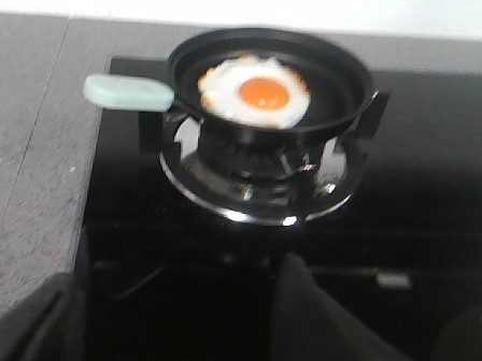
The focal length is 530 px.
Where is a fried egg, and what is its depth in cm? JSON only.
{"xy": [250, 89], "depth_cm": 41.9}
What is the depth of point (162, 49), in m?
0.62
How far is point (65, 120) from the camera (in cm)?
50.7
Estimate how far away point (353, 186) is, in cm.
44.3
